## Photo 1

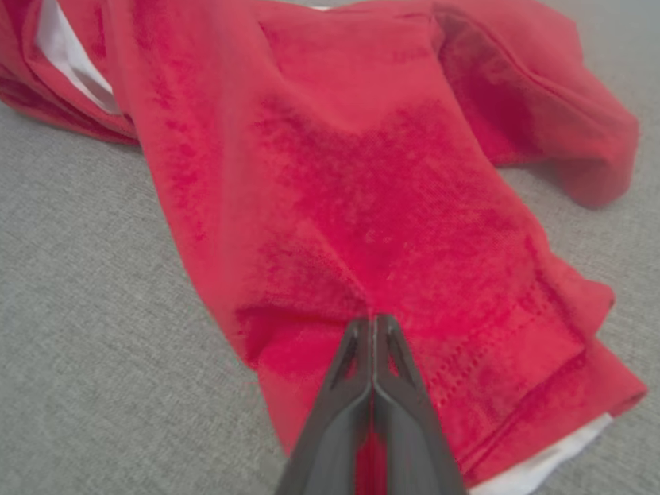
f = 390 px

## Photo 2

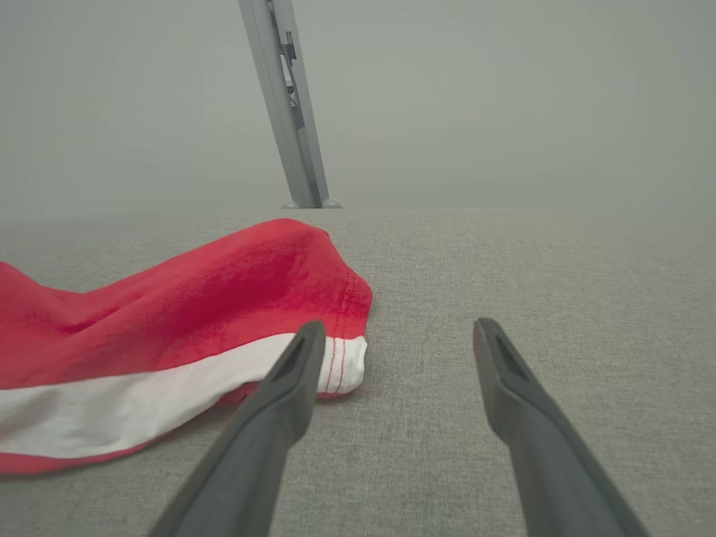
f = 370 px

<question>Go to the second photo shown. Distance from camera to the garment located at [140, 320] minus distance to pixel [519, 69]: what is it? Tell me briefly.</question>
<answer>Something like -12.9 in.</answer>
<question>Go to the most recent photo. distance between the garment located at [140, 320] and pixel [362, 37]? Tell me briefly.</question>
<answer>roughly 20.2 in</answer>
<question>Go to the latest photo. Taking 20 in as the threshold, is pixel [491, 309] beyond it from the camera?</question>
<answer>no</answer>
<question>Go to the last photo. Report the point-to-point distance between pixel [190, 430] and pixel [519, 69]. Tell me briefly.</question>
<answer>Estimated: 22.8 in.</answer>
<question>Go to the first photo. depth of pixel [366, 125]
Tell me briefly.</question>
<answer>Close to 4.0 in.</answer>
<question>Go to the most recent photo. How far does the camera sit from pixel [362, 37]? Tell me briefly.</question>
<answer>Roughly 21.4 in.</answer>
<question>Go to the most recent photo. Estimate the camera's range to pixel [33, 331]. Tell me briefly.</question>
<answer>Around 8.1 in.</answer>
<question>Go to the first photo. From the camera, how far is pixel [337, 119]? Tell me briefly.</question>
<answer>4.0 in.</answer>
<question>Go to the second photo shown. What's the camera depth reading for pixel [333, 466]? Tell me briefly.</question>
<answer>Depth: 6.3 in.</answer>
